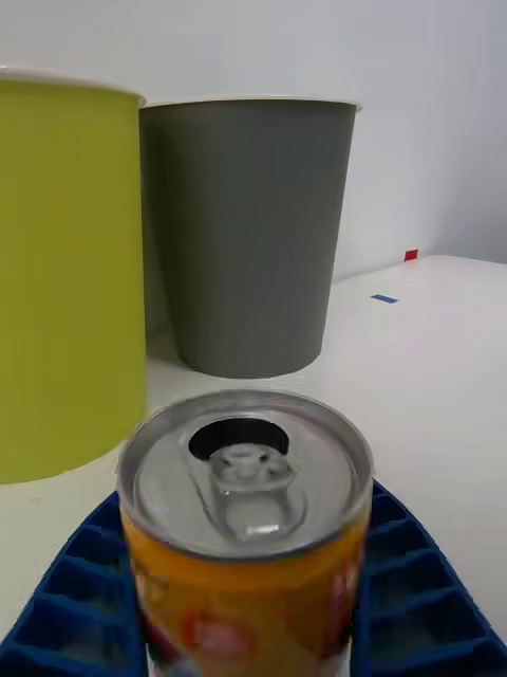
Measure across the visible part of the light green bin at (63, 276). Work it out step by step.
True span ≈ 22.9 cm
Edges: (72, 81), (72, 469)
Span in pixels = 469 - 81 = 388 px
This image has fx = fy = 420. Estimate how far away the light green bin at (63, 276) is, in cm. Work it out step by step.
Distance from the camera = focal length × true span / span in pixels = 420 × 22.9 / 388 = 24.8 cm
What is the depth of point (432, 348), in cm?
44.2
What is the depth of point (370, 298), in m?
0.60
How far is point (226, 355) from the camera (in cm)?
38.3
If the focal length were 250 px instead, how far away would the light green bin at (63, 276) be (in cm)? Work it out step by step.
Distance from the camera = focal length × true span / span in pixels = 250 × 22.9 / 388 = 14.8 cm
